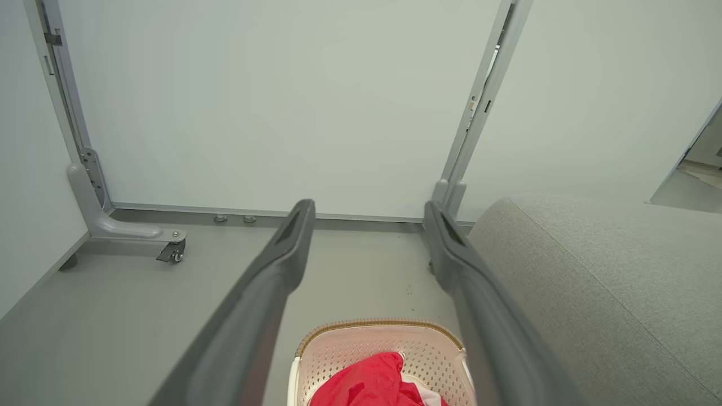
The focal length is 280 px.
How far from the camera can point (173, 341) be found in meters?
0.541

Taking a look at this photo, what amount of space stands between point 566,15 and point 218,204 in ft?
3.518

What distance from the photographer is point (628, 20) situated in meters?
0.717

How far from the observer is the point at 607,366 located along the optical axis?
0.365 m

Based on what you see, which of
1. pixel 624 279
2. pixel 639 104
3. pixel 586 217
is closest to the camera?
pixel 624 279

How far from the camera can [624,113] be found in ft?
2.860

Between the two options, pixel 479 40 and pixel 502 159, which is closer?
pixel 479 40

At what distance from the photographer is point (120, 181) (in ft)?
2.328

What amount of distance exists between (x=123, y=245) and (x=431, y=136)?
0.896 meters

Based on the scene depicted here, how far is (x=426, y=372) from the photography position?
1.745 feet

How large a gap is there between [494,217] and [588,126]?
0.553 meters

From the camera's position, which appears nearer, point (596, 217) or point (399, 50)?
point (596, 217)

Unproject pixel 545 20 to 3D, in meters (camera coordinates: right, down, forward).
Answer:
(0.475, -0.449, 0.690)

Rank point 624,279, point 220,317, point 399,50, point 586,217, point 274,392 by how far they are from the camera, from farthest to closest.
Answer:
1. point 399,50
2. point 586,217
3. point 274,392
4. point 624,279
5. point 220,317

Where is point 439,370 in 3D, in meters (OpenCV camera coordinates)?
(0.147, 0.330, 0.511)

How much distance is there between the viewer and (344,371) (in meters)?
0.483

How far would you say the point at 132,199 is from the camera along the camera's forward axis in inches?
29.17

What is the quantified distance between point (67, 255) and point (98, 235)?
2.93 inches

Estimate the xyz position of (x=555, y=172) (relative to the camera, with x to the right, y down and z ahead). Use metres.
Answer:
(0.676, -0.077, 0.950)

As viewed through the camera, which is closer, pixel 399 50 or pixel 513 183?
pixel 399 50

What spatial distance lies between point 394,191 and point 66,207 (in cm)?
79.9

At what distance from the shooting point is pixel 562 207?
22.74 inches

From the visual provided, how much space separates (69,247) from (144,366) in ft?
1.047
